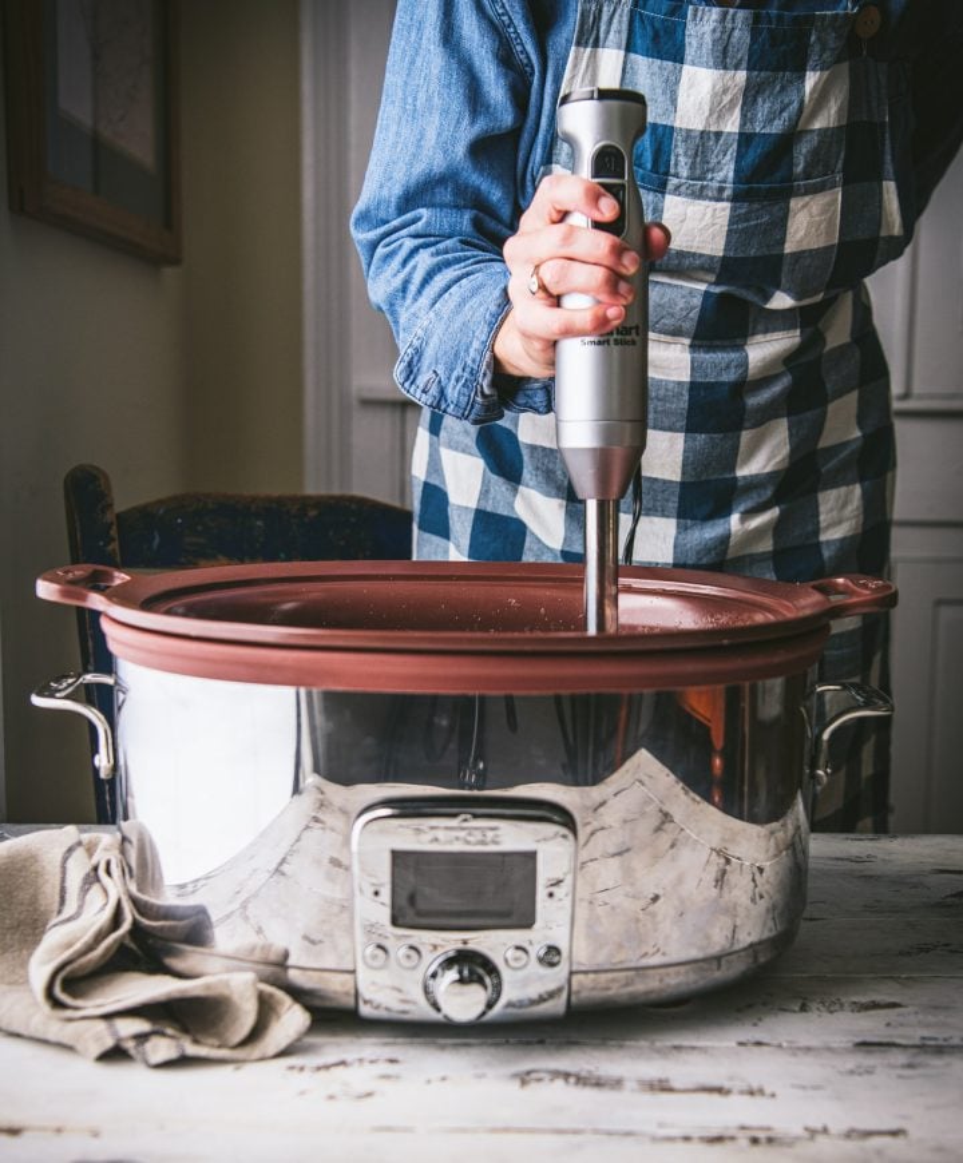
[request] Where along the depth axis is the digital display screen, counting from the camera, in metres?
[reply] 0.922 m.
[request] what is distance of the immersion blender at pixel (603,357) to the camera
Report lengths in metres.
[reply] The immersion blender at pixel (603,357) sits about 0.976 m away.
[request] Need depth of the slow cooker control panel from the camera. Report lengths in metres.
[reply] 0.924 m, roughly.
[request] What's the camera depth reading for the slow cooker, in metres?
[reply] The camera is 0.908 m from the slow cooker.
[request] In this picture, how far from the camera is the spot at pixel (281,908), in metres?
[reply] It's roughly 0.937 m from the lens.
[request] Estimate the real-world distance between the digital display screen at pixel (463,889) and the immersion blender at pixel (603,357). Report lengths in metres.
[reply] Close to 0.288 m.
[request] Check whether the spot at pixel (504,397) lies at a greater depth than the spot at pixel (281,810). (Y/N)
[reply] Y.
[request] Tell me the distance between the camera and the spot at pixel (499,94). Report lengths in metres.
[reply] About 1.392 m.
